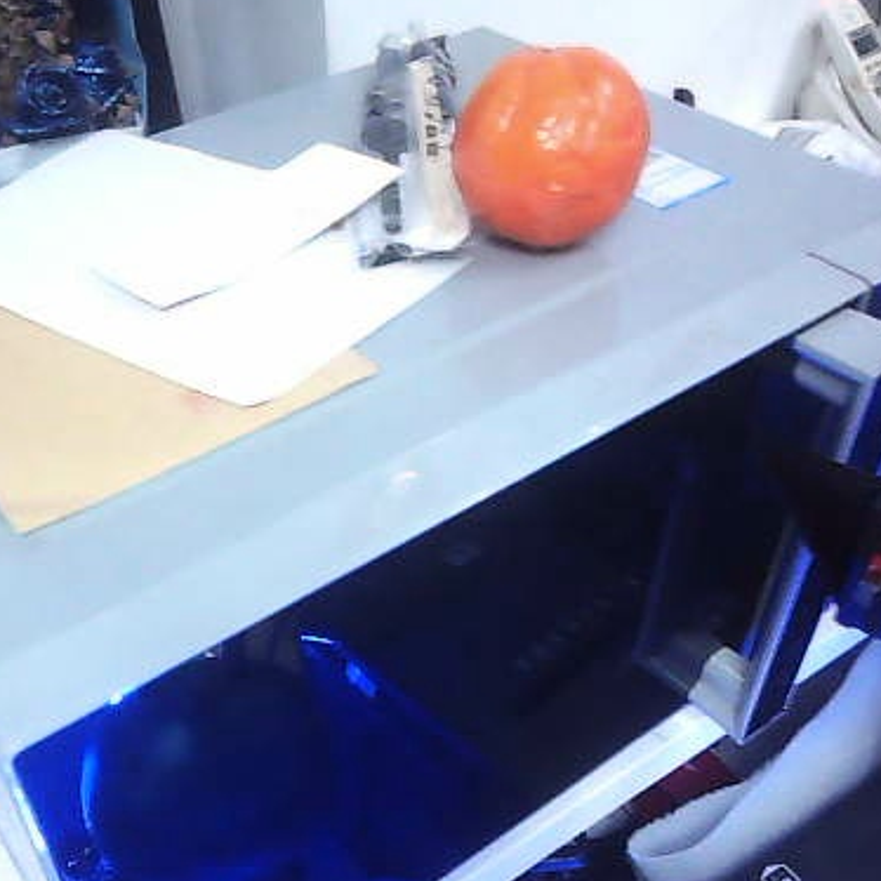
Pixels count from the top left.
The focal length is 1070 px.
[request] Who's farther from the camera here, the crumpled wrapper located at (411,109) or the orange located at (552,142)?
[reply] The crumpled wrapper.
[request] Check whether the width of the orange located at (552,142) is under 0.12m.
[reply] Yep.
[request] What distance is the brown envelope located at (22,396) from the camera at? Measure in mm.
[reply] 391mm.
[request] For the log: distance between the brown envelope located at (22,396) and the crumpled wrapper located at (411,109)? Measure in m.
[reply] 0.262m.
